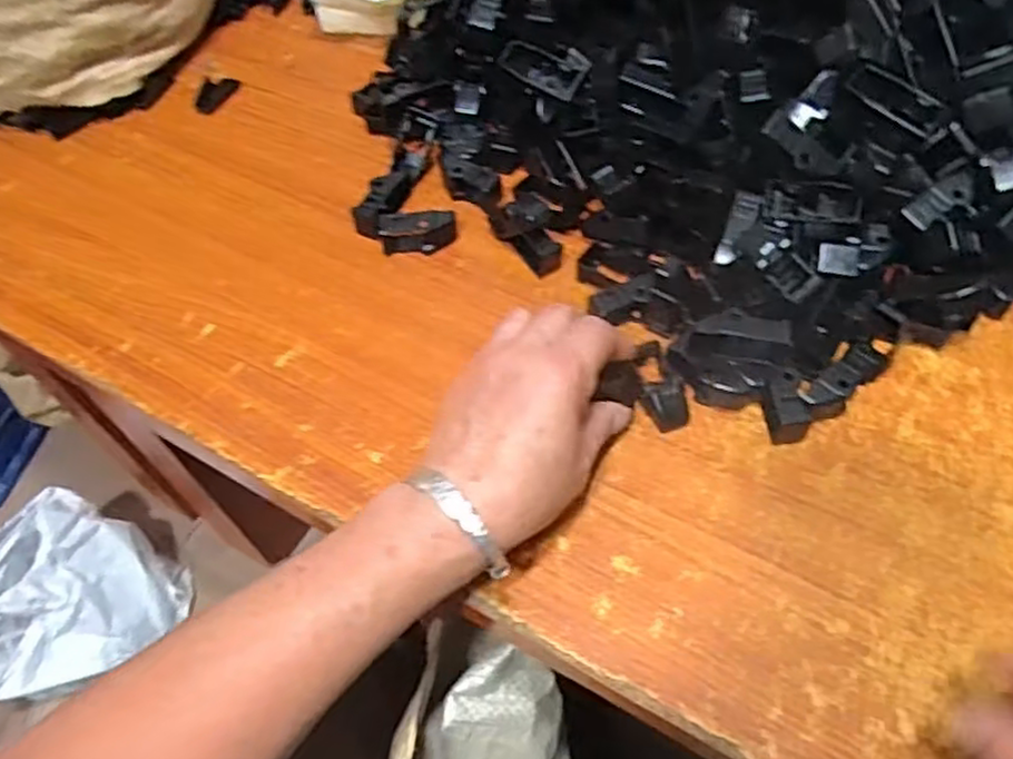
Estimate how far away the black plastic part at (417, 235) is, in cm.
50.2
